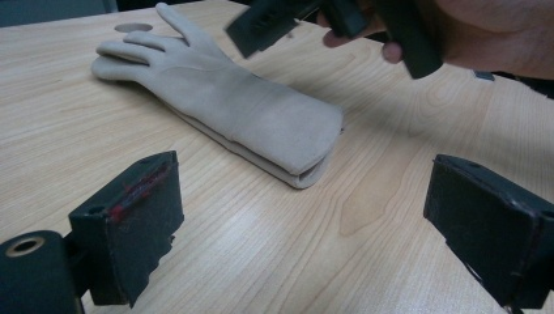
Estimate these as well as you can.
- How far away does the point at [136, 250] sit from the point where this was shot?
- I'd estimate 2.7 inches.
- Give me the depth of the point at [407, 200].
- 7.0 inches from the camera.
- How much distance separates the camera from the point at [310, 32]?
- Looks like 17.9 inches.
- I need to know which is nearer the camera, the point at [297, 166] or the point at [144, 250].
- It's the point at [144, 250].
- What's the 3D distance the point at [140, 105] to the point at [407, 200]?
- 8.6 inches or so.
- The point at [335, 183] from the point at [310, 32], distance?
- Looks like 13.7 inches.
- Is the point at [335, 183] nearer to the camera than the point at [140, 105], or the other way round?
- That's the point at [335, 183].
